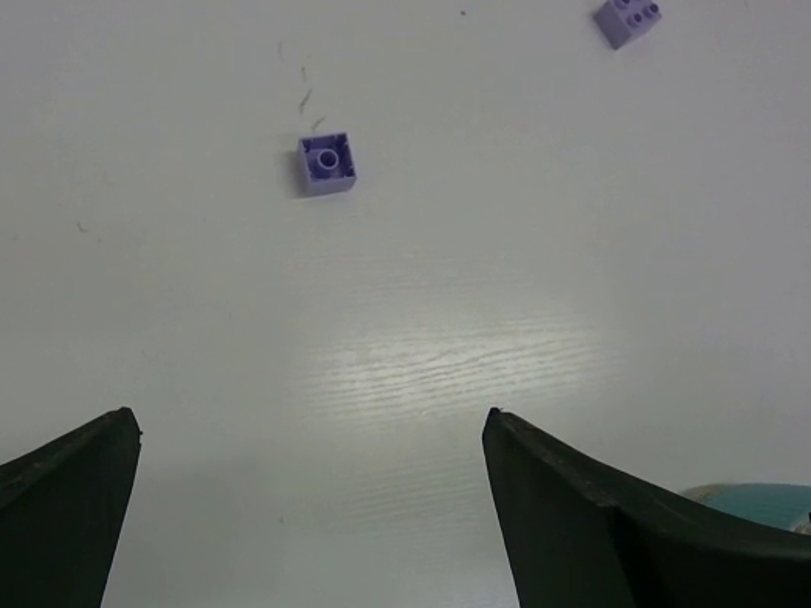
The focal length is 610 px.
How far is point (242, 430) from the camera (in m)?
0.377
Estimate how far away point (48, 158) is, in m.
0.378
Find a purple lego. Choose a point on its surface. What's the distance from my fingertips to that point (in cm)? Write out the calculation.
Where the fingertips would meet: at (308, 423), depth ≈ 14.9 cm
Purple lego: at (324, 154), depth ≈ 38.6 cm
Forward = object depth − fingertip depth = 38.6 − 14.9 = 23.7 cm
Right of the fingertips ≈ 0.0 cm
Down from the fingertips ≈ -14.2 cm
Total distance = √(forward² + right² + down²) = √(23.7² + 0.0² + (-14.2)²) = 27.6 cm
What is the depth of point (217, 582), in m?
0.364
